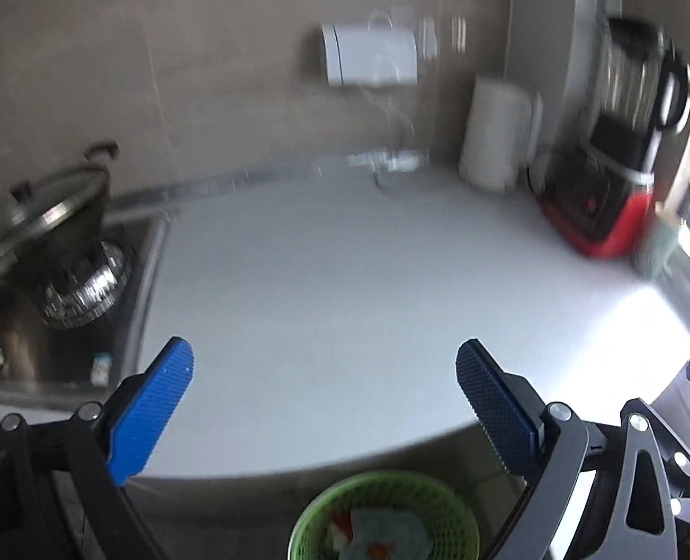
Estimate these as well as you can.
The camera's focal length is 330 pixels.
**Based on this photo, what's the distance between the white counter at pixel (330, 282) and point (457, 498)? Reply in plain English.**
Straight-line distance, the white counter at pixel (330, 282) to point (457, 498): 382 mm.

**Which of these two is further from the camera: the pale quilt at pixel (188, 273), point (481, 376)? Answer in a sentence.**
This image doesn't seem to have a pale quilt in it.

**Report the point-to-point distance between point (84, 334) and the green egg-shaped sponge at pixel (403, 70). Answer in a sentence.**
No green egg-shaped sponge in view, so I can't say.

